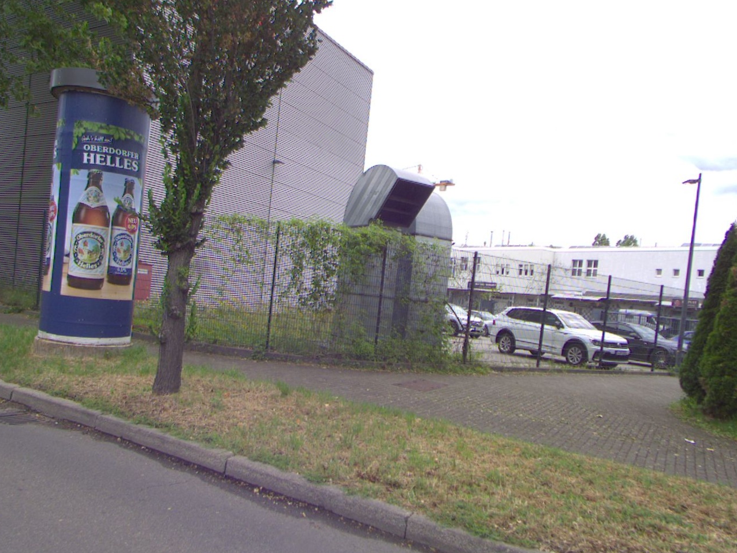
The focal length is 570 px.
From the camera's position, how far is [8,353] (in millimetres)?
8180

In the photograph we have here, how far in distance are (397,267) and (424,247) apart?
77 cm

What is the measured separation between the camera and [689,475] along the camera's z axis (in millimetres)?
6256

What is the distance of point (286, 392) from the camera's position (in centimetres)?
731

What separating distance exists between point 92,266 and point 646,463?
7905mm

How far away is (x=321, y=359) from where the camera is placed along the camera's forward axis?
11417 mm

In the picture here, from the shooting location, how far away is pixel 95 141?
8.47 m

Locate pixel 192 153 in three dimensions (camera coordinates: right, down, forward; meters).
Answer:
(-2.00, -1.33, 6.50)

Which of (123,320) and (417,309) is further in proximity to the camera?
(417,309)

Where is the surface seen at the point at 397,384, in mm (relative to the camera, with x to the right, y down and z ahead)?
(514, 1867, 10130)

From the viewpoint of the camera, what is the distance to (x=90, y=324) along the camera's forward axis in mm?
8468

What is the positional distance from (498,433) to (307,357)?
17.0 ft

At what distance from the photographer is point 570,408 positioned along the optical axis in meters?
9.87

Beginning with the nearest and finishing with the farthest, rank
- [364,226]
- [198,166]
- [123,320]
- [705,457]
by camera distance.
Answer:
1. [198,166]
2. [705,457]
3. [123,320]
4. [364,226]

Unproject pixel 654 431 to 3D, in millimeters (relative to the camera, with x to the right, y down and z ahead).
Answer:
(4268, 2240, 8575)

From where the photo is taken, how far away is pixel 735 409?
9.65 metres

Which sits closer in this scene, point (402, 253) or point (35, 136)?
point (402, 253)

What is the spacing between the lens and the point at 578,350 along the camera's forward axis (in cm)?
1729

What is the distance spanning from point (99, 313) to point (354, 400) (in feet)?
13.4

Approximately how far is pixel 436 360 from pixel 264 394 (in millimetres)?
6279

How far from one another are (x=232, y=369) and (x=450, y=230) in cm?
686

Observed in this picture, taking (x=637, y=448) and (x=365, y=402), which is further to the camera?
(x=365, y=402)

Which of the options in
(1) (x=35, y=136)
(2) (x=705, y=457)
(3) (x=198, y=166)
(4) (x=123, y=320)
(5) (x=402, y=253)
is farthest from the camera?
(1) (x=35, y=136)
